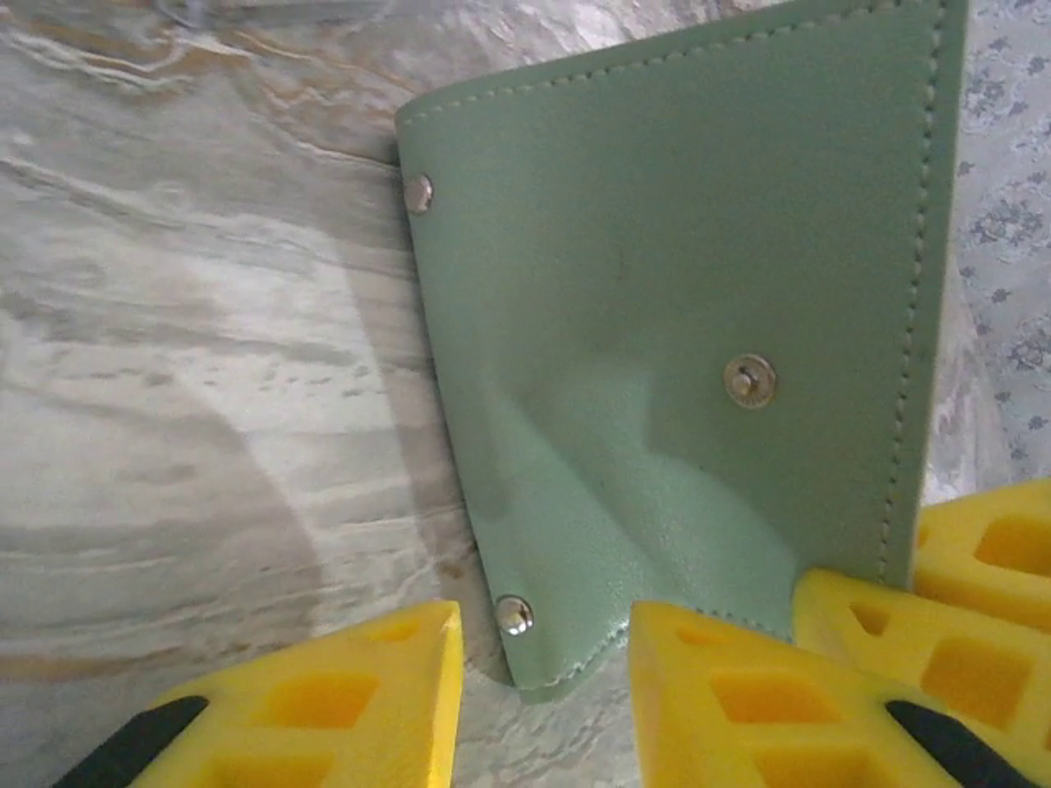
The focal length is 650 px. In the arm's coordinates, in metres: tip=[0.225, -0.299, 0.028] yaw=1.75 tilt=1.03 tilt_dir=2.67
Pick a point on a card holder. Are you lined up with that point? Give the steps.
Card holder: pixel (690, 263)
Going straight down, the gripper lands at: (448, 631)
Gap right in the picture ≈ 0.001 m
Gap up in the picture ≈ 0.050 m
Picture right, in the arm's axes = (cos(yaw), sin(yaw)) = (cos(1.75), sin(1.75)) = (-0.178, 0.984)
Picture up, in the arm's axes = (-sin(yaw), cos(yaw)) = (-0.984, -0.178)
Move = gap right × picture right + gap up × picture up = 0.001 × (-0.178, 0.984) + 0.050 × (-0.984, -0.178) = (-0.049, -0.008) m
New position = tip + move = (0.225, -0.299) + (-0.049, -0.008) = (0.176, -0.307) m
Length of the move = √((-0.049)² + (-0.008)²) = 0.050 m
Lined up (within 0.02 m)? 0.050 ≥ 0.02, so no
